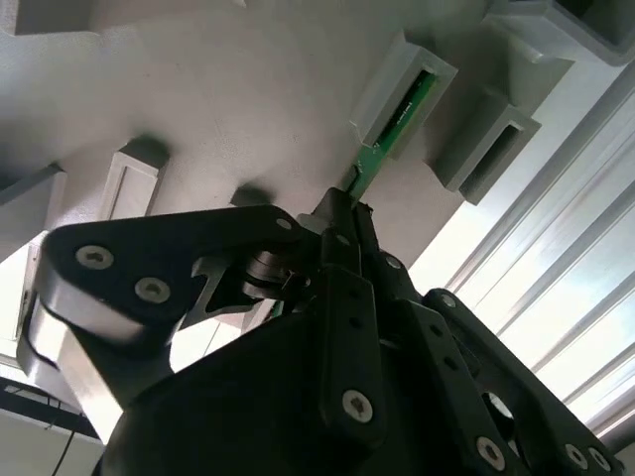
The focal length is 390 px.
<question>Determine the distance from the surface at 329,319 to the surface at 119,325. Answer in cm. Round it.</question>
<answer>My estimate is 4 centimetres.</answer>
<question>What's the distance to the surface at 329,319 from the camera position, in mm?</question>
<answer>Close to 81 millimetres.</answer>
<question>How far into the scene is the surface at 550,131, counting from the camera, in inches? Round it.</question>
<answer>The surface at 550,131 sits about 6 inches away.</answer>
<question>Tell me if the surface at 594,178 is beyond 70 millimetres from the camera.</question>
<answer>yep</answer>
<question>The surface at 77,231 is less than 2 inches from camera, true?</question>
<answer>nope</answer>
